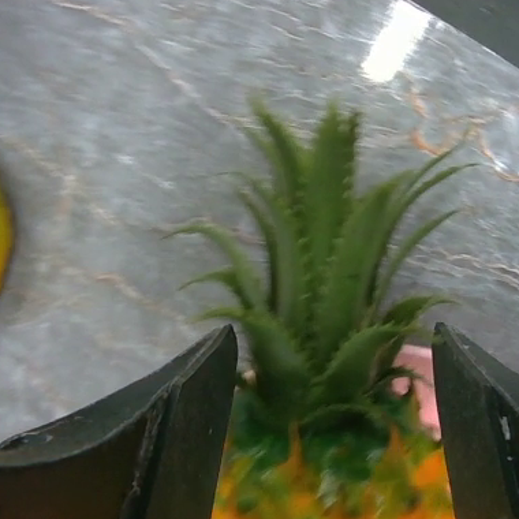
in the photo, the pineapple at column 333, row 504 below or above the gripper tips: below
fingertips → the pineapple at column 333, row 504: 46 mm
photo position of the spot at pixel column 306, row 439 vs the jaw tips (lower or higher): lower
